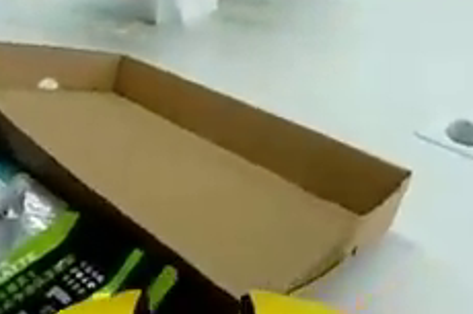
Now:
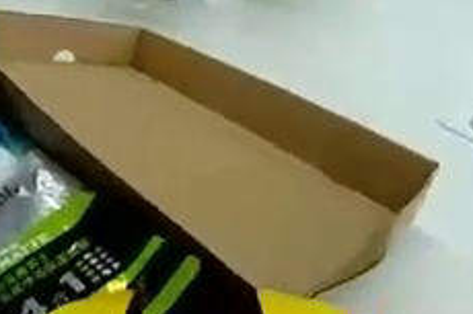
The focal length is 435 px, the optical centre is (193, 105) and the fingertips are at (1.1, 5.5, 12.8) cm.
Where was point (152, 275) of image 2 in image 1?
[133, 285]
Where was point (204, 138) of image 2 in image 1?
[183, 158]
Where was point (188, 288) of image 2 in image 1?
[166, 295]
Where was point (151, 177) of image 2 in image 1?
[131, 195]
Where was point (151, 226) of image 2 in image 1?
[132, 241]
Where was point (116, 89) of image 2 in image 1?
[98, 114]
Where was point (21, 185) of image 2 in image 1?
[10, 208]
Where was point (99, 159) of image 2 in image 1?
[83, 180]
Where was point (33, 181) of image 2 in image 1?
[21, 204]
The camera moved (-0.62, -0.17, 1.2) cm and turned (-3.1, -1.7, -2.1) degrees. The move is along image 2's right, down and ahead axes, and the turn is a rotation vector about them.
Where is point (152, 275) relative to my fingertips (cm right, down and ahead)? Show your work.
Same point in image 1: (133, 285)
Lens distortion: too large to triangulate
Depth by eye: about 16.2 cm
Right of the camera: about -1.6 cm
Down from the camera: about 6.7 cm
Offset = (right, down, depth) - fingertips = (-1.6, 6.7, 16.2) - (1.1, 5.5, 12.8) = (-2.7, 1.2, 3.4) cm
Between the fingers? no
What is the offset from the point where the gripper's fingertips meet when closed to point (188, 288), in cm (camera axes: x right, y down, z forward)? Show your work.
Same point in image 1: (166, 295)
Lens distortion: too large to triangulate
Depth by eye: about 15.2 cm
Right of the camera: about -0.2 cm
Down from the camera: about 6.8 cm
Offset = (right, down, depth) - fingertips = (-0.2, 6.8, 15.2) - (1.1, 5.5, 12.8) = (-1.3, 1.3, 2.4) cm
Between the fingers? no
